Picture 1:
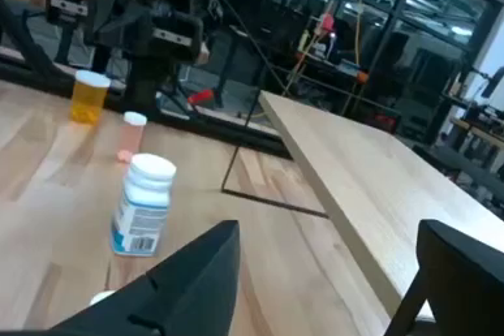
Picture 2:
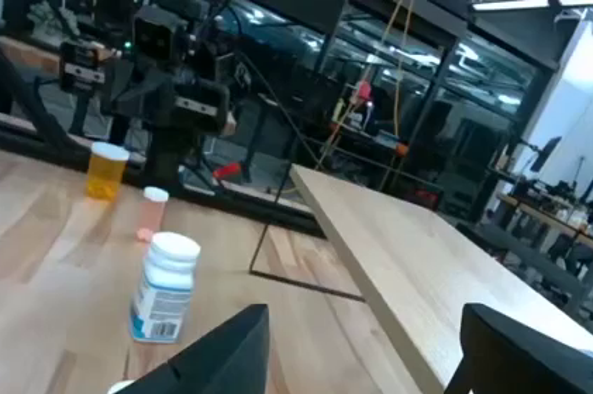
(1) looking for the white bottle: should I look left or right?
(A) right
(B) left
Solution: (B) left
